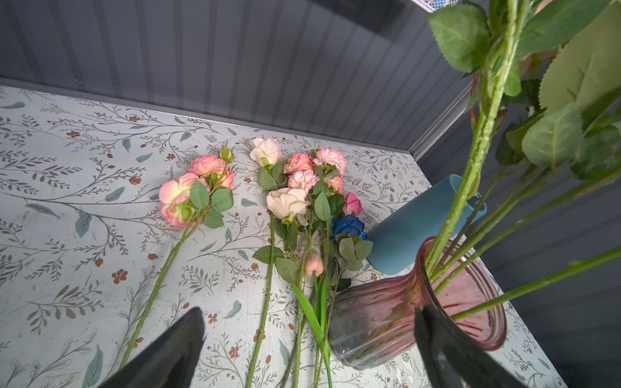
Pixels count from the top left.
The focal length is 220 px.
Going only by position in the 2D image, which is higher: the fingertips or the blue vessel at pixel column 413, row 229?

The blue vessel at pixel column 413, row 229.

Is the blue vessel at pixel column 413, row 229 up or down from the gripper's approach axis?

Down.

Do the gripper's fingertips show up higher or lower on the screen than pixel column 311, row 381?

Higher.

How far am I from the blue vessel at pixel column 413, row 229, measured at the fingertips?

32.1 centimeters.

